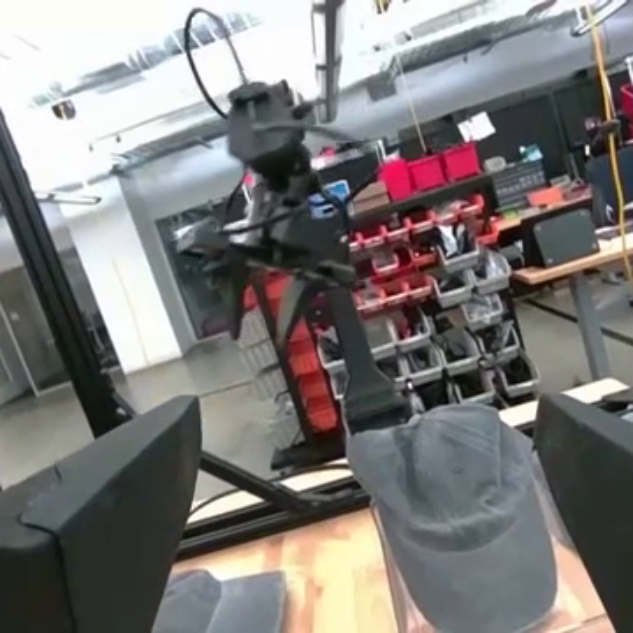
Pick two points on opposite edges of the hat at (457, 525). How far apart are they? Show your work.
True span ~ 13.1 cm
Edge pixels: (388, 548), (537, 500)
Apparent span = sqrt((537 - 388)**2 + (548 - 500)**2) = 157 px
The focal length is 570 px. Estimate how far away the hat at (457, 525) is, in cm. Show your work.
Distance = focal length * true span / apparent span = 570 * 13.1 / 157 = 47.6 cm
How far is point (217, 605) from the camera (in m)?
0.609
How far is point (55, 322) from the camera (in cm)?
75.6
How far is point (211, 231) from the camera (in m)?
0.527
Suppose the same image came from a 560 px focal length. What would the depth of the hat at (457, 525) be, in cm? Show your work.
Distance = focal length * true span / apparent span = 560 * 13.1 / 157 = 46.7 cm
